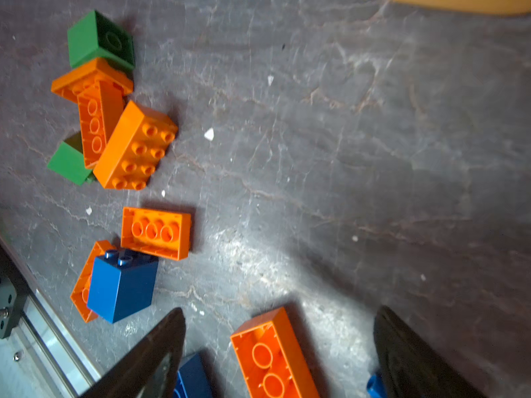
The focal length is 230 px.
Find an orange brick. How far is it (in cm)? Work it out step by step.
Pixel: (272, 363)
Edge pixels: (243, 375), (301, 352)
Span in the image = √((301 - 243)² + (375 - 352)²) = 62 px
Real span ≈ 3.7 cm
Distance = focal length · real span / span in the image = 230 · 3.7 / 62 = 13.7 cm
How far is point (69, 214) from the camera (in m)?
0.240
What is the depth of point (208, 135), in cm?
17.5
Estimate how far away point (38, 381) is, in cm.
25.2
